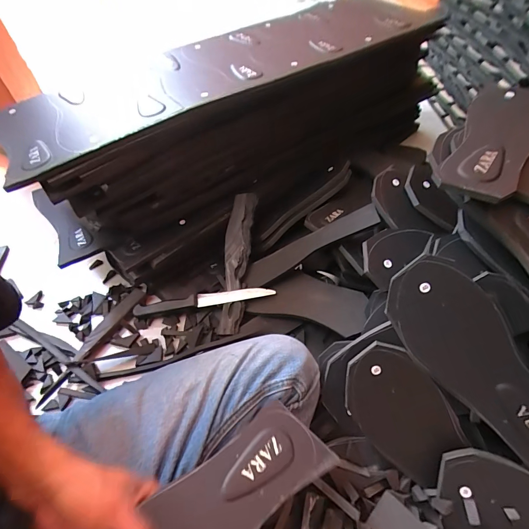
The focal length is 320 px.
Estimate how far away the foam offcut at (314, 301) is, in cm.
52.2
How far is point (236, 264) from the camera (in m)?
0.562
